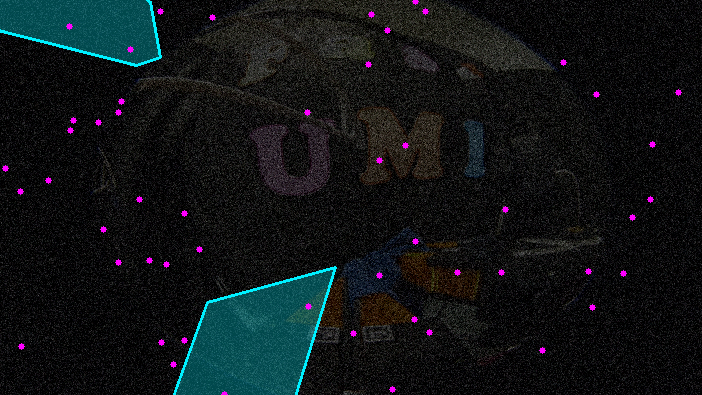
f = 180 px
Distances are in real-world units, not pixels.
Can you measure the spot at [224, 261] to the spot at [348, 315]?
81.0 cm
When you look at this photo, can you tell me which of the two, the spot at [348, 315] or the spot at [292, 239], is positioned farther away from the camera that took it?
the spot at [292, 239]
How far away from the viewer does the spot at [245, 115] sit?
50.8 cm
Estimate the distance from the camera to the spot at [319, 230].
60.0 cm
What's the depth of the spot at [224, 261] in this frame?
60.3 cm
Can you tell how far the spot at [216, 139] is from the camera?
50.4 cm
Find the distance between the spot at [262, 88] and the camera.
47.9 cm
